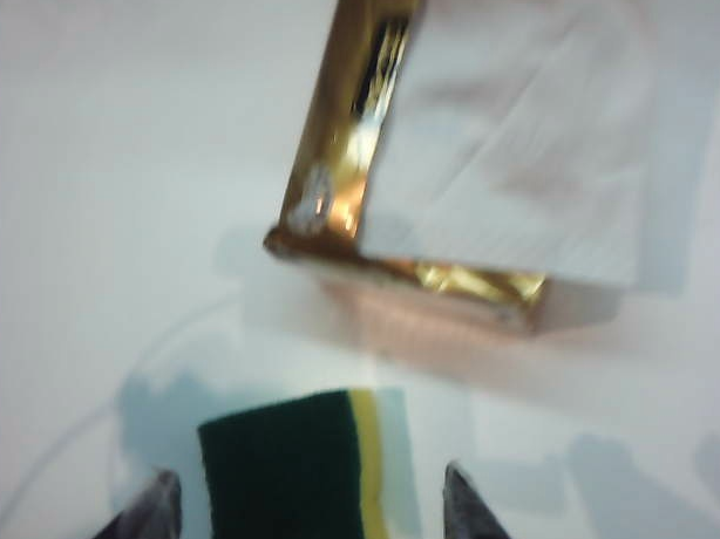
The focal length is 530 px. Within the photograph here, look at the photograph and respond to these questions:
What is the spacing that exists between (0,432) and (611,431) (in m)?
0.330

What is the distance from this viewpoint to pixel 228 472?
21.7 centimetres

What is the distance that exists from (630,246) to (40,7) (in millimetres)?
431

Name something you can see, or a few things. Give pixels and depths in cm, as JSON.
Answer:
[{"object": "sponge", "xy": [293, 478], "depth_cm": 20.5}]

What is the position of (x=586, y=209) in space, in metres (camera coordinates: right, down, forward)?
(0.070, -0.019, 0.163)

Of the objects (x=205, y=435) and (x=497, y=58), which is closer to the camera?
(x=497, y=58)

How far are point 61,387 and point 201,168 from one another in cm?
14.7

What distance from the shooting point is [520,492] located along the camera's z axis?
0.198 meters

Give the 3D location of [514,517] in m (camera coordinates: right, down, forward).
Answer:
(0.057, 0.091, 0.197)

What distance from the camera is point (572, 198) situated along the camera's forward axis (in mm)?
163

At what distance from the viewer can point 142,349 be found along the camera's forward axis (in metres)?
0.286

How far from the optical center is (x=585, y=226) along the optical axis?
0.537 ft

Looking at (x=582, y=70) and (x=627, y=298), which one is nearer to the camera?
(x=582, y=70)

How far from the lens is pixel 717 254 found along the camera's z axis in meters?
0.185

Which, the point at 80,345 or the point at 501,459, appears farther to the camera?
the point at 80,345

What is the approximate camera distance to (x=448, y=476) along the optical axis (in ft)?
0.683

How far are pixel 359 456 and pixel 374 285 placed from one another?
66 millimetres

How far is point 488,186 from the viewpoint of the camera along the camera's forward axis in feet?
0.547
